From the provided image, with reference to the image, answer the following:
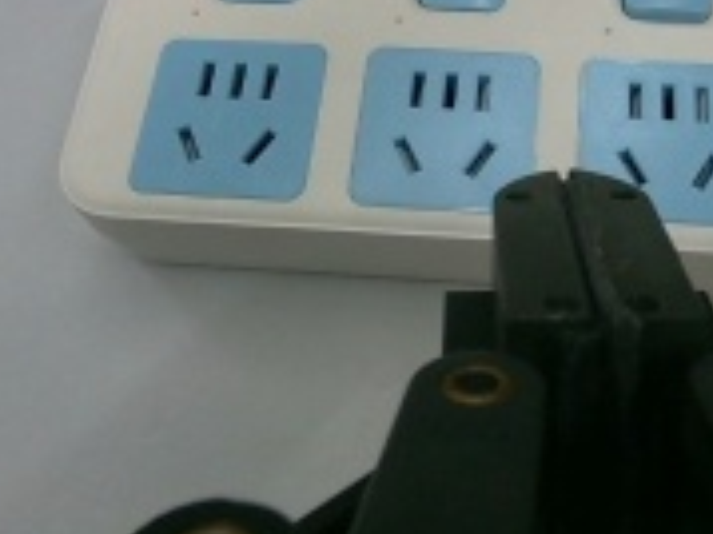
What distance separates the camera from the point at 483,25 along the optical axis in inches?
6.73

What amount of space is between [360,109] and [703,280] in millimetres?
75

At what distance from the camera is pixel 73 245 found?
0.663 feet

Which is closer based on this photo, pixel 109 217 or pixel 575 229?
pixel 575 229

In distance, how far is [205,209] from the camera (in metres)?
0.167

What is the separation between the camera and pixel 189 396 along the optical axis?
18.7 cm

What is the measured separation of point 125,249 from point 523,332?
0.136m

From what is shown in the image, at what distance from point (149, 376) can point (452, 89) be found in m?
0.086

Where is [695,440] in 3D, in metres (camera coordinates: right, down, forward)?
(0.028, 0.014, 0.069)

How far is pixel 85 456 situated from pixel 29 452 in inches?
0.45

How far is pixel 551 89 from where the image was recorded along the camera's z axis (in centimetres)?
16.4

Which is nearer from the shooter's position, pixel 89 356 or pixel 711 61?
pixel 711 61

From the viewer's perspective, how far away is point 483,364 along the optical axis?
0.076m

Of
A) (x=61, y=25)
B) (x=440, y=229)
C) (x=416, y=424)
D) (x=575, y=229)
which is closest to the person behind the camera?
(x=416, y=424)

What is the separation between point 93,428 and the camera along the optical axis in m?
0.188

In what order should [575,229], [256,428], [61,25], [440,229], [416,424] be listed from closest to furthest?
[416,424], [575,229], [440,229], [256,428], [61,25]

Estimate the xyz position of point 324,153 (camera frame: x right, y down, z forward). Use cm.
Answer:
(-0.6, -2.2, 16.7)

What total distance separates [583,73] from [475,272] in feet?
0.150

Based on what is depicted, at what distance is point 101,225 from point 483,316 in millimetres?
106

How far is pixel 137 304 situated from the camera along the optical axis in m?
0.195

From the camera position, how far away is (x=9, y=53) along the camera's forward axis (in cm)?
22.3

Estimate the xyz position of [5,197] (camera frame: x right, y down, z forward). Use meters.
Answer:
(-0.078, -0.016, 0.209)
